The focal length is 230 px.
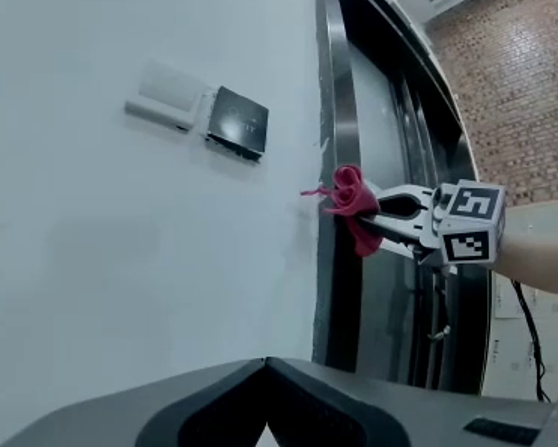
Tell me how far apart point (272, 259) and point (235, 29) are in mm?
400

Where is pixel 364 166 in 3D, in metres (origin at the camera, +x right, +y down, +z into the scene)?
(0.323, -0.217, 0.824)

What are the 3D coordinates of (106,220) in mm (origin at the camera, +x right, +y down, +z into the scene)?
(-168, -5, 189)

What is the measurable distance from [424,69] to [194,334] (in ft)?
6.133

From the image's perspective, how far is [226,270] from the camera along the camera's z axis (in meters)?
0.254

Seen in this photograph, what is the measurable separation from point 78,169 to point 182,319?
0.188 metres

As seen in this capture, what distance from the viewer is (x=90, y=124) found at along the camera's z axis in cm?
19.0

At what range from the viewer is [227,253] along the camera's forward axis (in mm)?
259

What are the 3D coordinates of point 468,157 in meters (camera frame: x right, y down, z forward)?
(1.667, -0.602, 1.659)

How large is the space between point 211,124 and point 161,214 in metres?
0.128

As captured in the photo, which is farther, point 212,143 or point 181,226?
point 212,143

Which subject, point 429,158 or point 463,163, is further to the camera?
point 463,163

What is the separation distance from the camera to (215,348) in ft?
0.744

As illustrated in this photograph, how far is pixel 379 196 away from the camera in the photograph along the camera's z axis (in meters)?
0.331

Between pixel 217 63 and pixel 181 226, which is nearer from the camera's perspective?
pixel 181 226

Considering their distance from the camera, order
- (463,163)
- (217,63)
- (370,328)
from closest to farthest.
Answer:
(217,63) → (370,328) → (463,163)

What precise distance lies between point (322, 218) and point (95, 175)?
0.299m

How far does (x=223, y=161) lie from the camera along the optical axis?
279 millimetres

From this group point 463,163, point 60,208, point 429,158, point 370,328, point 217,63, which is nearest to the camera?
point 60,208

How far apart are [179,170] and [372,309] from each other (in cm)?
73.4

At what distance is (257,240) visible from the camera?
0.940 feet

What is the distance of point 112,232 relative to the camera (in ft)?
0.625

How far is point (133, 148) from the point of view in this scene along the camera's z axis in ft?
0.707
